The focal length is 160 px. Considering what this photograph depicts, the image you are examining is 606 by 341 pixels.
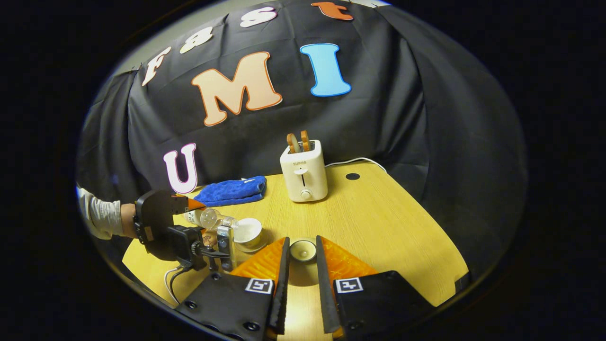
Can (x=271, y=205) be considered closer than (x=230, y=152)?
Yes

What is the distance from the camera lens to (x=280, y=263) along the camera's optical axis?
0.311 ft

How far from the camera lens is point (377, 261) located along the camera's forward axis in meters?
0.220

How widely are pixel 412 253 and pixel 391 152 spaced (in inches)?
21.38

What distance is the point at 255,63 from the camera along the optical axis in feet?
1.492

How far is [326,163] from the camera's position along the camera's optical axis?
0.679m

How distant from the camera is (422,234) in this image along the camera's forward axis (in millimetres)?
239

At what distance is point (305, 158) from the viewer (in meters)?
0.403

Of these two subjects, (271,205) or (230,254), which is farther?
(271,205)

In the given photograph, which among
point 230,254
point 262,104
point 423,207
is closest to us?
point 230,254

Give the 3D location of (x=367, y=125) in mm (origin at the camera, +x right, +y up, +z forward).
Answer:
(271, 235, 571)

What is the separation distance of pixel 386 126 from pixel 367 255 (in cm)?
57.5

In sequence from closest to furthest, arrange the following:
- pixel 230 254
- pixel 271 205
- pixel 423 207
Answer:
pixel 230 254 < pixel 271 205 < pixel 423 207

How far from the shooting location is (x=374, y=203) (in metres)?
0.391

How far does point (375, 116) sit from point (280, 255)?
64.7 centimetres

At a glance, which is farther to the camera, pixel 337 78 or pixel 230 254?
pixel 337 78

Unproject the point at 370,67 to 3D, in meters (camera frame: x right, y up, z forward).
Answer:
(0.288, 0.522, 0.445)

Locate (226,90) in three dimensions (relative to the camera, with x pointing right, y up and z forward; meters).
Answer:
(-0.339, 0.423, 0.512)

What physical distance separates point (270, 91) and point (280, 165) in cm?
38.9

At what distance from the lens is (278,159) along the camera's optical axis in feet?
2.299

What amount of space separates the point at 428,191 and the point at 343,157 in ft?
1.740

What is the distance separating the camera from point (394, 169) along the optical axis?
25.68 inches

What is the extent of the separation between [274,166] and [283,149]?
10.3cm
